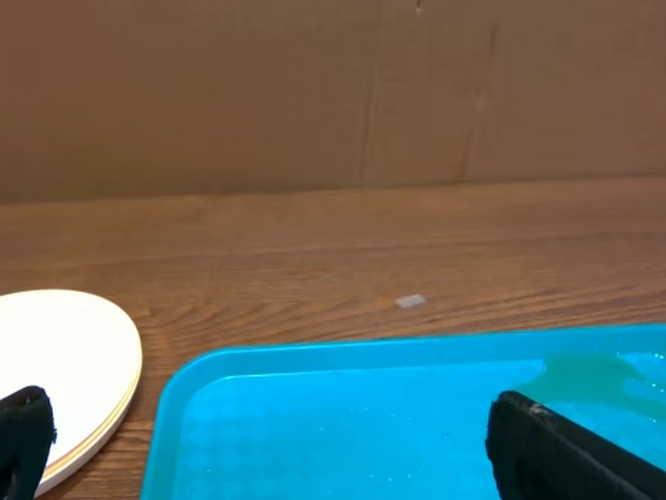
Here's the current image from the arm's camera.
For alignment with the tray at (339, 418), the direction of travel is right.
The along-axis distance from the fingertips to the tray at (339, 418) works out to 142 mm.
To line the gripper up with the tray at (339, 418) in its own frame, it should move 44 mm right and 151 mm down.
